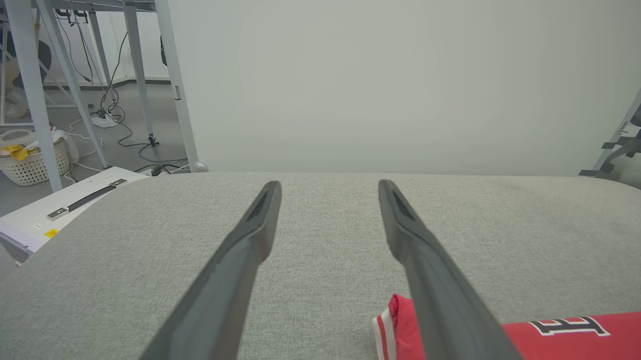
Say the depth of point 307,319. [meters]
0.197 m
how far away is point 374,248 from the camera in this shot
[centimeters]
26.5 cm
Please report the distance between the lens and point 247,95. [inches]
21.8 in
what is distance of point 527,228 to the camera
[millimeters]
307 mm
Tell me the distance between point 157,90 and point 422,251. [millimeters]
2656 mm
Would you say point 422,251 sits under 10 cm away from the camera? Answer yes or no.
yes
